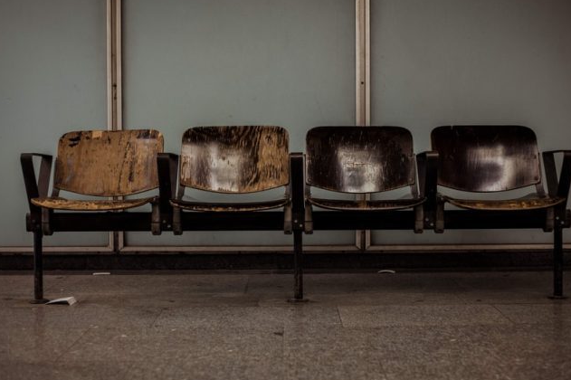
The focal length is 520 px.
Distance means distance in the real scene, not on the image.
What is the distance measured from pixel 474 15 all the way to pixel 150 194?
102 inches

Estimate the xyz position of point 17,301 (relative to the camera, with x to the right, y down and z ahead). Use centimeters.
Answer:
(-142, 59, 279)

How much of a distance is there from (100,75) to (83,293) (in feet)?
5.09

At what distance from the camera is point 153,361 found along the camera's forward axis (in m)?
1.84

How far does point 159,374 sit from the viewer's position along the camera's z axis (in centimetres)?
172

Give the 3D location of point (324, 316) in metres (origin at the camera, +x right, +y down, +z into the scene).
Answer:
(0.18, 0.59, 2.44)

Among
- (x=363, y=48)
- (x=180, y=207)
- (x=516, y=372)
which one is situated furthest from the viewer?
(x=363, y=48)

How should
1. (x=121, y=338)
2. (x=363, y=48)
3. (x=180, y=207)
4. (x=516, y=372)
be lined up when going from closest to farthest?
(x=516, y=372) < (x=121, y=338) < (x=180, y=207) < (x=363, y=48)

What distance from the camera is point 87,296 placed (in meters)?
2.91

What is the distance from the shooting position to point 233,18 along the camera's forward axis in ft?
11.9

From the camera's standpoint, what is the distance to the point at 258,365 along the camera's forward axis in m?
1.80

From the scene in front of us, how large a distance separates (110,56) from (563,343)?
3.20m

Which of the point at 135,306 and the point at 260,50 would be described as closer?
the point at 135,306

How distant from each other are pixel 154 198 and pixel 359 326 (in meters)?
1.23

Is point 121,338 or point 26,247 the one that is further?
point 26,247

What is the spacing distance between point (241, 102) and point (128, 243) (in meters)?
1.27

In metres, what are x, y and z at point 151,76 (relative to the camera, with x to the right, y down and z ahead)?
(-0.94, -0.80, 3.65)

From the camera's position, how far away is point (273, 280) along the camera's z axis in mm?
3361

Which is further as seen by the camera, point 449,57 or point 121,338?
point 449,57

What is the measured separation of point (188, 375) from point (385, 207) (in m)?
1.34

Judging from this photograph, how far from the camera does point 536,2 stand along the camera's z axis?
3593mm

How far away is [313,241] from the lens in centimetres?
364

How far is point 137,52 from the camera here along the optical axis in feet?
12.0
